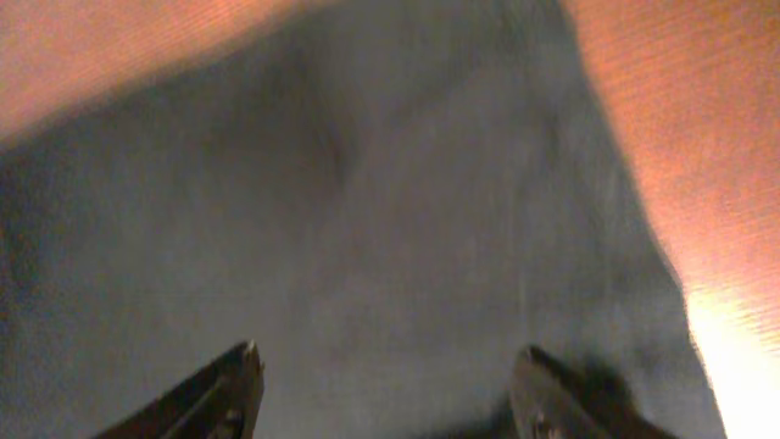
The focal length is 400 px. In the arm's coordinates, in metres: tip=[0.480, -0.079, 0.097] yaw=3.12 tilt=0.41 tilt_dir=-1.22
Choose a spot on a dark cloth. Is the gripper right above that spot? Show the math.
Dark cloth: at (347, 200)
Where the gripper would land: (420, 278)
Error right in the image ≈ -0.037 m
Error up in the image ≈ 0.038 m
Image right, in the arm's axes = (cos(yaw), sin(yaw)) = (cos(3.12), sin(3.12)) = (-1.000, 0.022)
Image up, in the arm's axes = (-sin(yaw), cos(yaw)) = (-0.022, -1.000)
Move = error right × image right + error up × image up = -0.037 × (-1.000, 0.022) + 0.038 × (-0.022, -1.000) = (0.036, -0.039) m
Goal = tip + move = (0.480, -0.079) + (0.036, -0.039) = (0.516, -0.118) m
Length of the move = √(0.036² + (-0.039)²) = 0.053 m
Lined up (within 0.02 m)? 0.053 ≥ 0.02, so no
